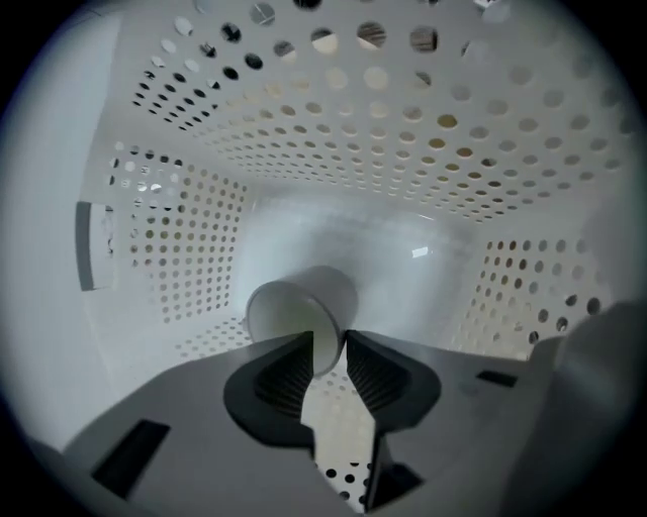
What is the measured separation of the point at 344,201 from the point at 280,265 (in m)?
0.11

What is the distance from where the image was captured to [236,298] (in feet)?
0.65

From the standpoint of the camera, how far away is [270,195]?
18.1 cm

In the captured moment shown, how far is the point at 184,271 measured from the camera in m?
0.13

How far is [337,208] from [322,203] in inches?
0.68

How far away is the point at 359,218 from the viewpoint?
160 millimetres

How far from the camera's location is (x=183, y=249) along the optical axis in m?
0.13

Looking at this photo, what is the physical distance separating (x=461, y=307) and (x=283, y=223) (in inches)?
9.10

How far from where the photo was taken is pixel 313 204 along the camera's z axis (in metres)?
0.17

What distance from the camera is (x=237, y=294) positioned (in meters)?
0.20

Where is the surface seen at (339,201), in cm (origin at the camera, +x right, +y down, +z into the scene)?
(1.4, -6.2, 16.1)

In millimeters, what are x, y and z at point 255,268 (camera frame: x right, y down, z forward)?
(-95, 14, 195)

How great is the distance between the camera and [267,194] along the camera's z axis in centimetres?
18.1

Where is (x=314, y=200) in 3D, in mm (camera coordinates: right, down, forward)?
(-13, -66, 168)

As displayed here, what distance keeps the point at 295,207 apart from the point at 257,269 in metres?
0.10

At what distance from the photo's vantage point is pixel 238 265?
7.65 inches
